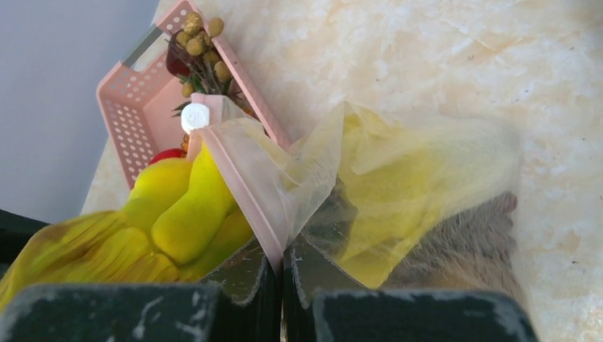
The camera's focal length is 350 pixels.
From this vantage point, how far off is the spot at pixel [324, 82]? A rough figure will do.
45 centimeters
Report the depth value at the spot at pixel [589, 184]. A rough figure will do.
31 centimeters
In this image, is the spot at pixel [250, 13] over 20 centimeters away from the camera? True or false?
true
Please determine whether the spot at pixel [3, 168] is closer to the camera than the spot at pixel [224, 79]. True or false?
false
